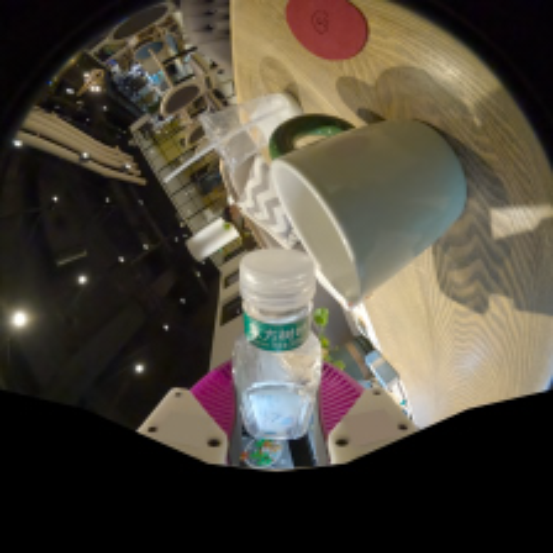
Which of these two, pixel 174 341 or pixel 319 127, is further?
pixel 174 341

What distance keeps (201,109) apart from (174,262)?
3665 mm

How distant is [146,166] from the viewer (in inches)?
186.55

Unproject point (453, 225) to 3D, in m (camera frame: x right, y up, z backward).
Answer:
(0.129, 0.037, -0.114)

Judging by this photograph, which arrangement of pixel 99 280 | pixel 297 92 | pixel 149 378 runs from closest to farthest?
1. pixel 297 92
2. pixel 99 280
3. pixel 149 378

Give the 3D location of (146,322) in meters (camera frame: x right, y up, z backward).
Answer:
(-2.206, -0.788, -3.123)

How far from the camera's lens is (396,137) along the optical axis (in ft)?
0.254

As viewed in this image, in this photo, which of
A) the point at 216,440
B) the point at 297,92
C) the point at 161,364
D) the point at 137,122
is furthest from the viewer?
the point at 137,122

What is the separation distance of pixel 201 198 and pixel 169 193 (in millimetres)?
1009

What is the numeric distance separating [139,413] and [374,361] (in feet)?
10.953

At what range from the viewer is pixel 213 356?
3.043 metres

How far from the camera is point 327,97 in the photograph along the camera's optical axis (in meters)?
0.145

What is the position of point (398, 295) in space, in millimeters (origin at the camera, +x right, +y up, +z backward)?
(170, -27, -266)

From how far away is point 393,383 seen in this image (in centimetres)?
42.1

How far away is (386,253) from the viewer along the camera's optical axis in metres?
0.078

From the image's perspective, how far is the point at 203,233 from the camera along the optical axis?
4.976 metres

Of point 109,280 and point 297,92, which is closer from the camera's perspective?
point 297,92

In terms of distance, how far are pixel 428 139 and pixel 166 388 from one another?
12.290ft

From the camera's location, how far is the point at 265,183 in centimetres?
109.0

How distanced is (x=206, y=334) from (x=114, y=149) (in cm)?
513.9

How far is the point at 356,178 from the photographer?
0.072 m

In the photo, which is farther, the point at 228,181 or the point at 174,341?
the point at 174,341

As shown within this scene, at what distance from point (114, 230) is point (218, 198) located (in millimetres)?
3170
